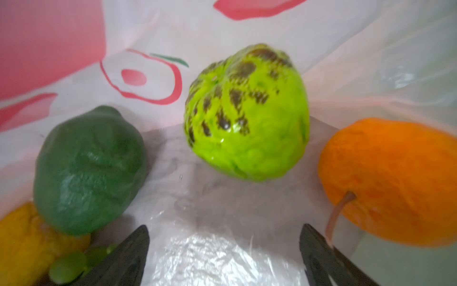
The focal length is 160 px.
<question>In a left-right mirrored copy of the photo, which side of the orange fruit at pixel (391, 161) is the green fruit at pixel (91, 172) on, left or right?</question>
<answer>right</answer>
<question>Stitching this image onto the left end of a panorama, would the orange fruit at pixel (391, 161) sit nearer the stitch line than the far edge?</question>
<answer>yes</answer>
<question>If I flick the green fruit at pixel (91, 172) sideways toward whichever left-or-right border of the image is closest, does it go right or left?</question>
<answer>left</answer>
